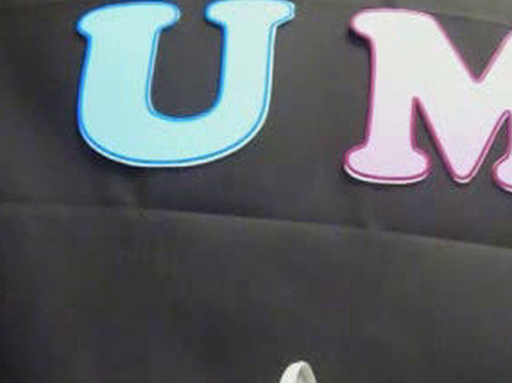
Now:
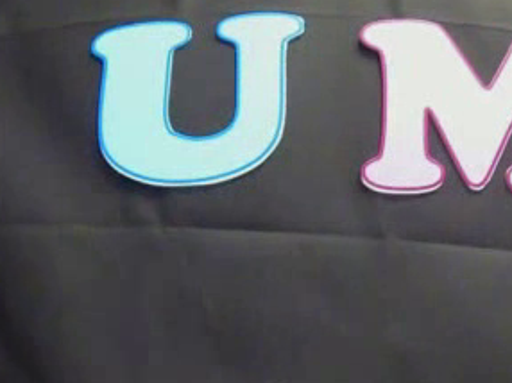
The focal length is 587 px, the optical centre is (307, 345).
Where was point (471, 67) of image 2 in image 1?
[462, 59]
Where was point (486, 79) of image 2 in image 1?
[476, 72]
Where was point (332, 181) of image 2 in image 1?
[314, 168]
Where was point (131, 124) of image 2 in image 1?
[113, 103]
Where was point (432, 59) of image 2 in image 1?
[423, 50]
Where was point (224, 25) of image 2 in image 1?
[214, 8]
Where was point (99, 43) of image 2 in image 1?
[85, 22]
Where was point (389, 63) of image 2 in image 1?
[379, 52]
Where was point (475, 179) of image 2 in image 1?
[461, 172]
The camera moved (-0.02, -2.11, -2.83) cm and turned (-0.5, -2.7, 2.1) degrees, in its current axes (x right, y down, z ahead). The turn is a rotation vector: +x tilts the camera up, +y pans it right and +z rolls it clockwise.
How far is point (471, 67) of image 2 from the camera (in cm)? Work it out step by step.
Match in image 1: (462, 59)
Lens distortion: too large to triangulate
Depth by eye ≈ 77.0 cm
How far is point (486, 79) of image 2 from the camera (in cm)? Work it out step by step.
Match in image 1: (476, 72)
Lens distortion: too large to triangulate
Depth by eye ≈ 77.3 cm
